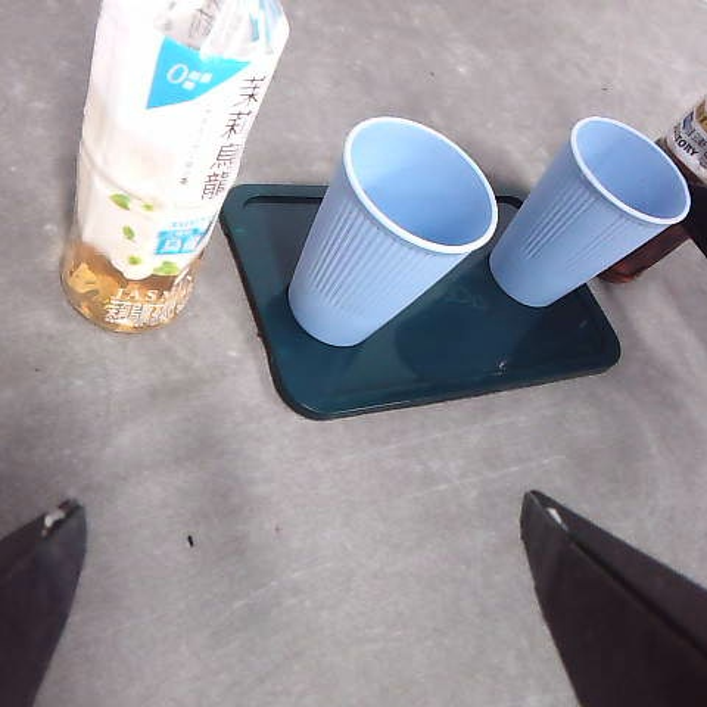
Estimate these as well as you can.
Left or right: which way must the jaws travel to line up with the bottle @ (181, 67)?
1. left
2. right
1
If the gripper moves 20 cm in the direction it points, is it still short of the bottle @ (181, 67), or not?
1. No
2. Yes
1
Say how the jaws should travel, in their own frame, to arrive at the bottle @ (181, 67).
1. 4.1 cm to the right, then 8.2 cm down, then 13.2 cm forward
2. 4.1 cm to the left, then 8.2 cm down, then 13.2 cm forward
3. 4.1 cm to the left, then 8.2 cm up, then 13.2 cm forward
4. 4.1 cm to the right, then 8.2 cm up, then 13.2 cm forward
3
